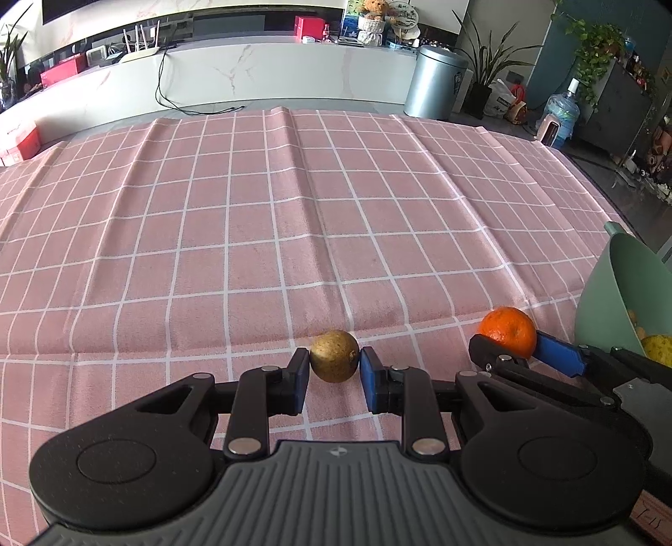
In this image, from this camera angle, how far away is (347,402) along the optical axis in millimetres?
168

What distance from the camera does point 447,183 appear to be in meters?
0.323

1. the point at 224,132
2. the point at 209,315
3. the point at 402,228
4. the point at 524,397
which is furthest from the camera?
the point at 224,132

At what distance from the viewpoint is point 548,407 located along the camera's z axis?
0.208 feet

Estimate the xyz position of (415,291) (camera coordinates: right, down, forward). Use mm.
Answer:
(56, 8, 220)

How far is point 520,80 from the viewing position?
1.711 meters

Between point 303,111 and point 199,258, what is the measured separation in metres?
0.283

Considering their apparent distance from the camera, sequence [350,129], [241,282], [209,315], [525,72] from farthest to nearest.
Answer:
1. [525,72]
2. [350,129]
3. [241,282]
4. [209,315]

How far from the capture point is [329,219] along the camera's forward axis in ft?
0.845

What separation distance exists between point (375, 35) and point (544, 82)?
5.054ft

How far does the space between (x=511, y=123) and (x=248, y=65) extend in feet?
5.843

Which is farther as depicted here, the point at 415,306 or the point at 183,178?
the point at 183,178

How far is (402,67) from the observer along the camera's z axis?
133.7cm

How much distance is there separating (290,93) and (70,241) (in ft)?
4.760

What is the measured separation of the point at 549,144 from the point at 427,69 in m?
1.080

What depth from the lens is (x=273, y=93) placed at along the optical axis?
1.317m

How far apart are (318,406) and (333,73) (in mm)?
1582

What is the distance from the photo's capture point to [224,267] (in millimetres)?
212

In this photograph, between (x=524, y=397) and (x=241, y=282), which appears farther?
(x=241, y=282)

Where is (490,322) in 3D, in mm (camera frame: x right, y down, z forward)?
(99, 26, 183)

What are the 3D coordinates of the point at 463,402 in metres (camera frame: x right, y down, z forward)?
(0.038, 0.037, 0.085)

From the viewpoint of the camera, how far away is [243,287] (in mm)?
202

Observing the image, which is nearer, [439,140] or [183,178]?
[183,178]
